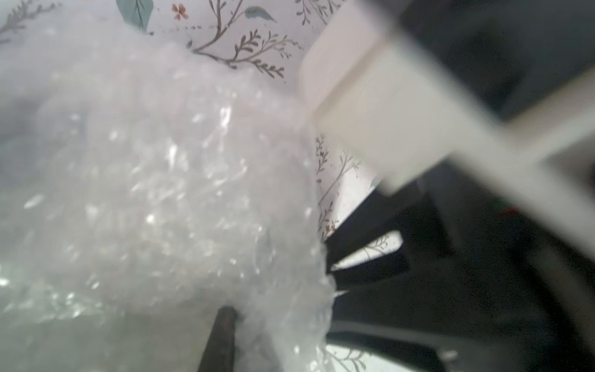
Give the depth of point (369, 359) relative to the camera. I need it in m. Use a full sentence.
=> In this image, the depth of point (369, 359) is roughly 0.171 m.
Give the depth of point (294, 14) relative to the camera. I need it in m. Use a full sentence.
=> In this image, the depth of point (294, 14) is roughly 0.193 m.
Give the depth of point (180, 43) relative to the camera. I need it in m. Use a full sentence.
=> In this image, the depth of point (180, 43) is roughly 0.132 m.
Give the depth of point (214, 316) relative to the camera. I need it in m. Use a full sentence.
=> In this image, the depth of point (214, 316) is roughly 0.107 m.
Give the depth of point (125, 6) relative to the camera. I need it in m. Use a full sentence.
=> In this image, the depth of point (125, 6) is roughly 0.116 m.
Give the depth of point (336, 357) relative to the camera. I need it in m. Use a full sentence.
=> In this image, the depth of point (336, 357) is roughly 0.156 m.
